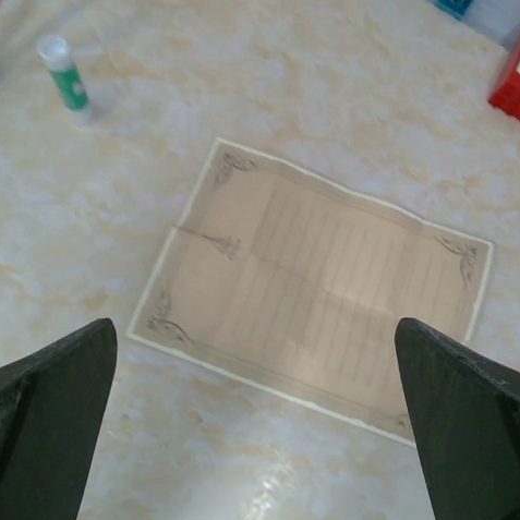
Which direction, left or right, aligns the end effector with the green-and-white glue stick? Left.
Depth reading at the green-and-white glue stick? 31.7 cm.
